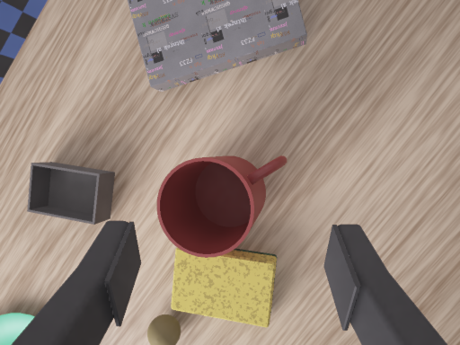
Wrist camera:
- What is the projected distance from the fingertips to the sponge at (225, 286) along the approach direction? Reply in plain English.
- Approximately 164mm.
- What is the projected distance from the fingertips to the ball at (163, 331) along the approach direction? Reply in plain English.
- Approximately 145mm.
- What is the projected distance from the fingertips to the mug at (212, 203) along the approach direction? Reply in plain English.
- Approximately 231mm.
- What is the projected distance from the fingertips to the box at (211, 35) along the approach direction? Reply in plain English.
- Approximately 290mm.
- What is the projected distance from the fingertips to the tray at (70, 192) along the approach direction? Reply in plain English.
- Approximately 266mm.
